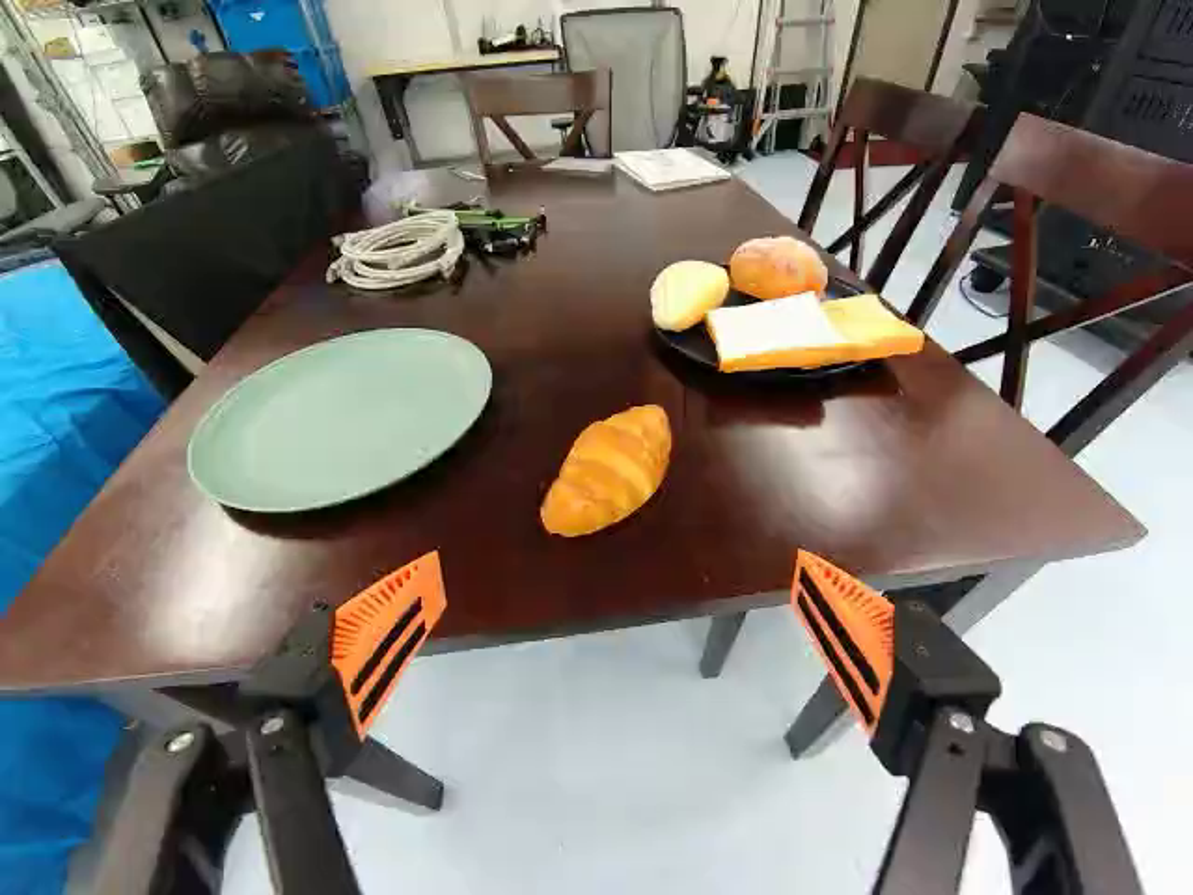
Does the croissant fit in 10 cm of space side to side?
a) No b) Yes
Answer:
b) Yes
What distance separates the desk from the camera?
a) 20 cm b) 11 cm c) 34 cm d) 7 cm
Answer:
c) 34 cm
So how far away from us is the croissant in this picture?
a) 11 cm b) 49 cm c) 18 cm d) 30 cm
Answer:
d) 30 cm
